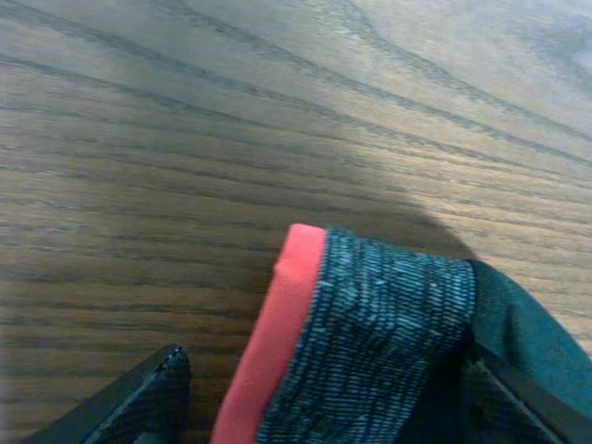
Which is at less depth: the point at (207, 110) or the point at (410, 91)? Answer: The point at (207, 110)
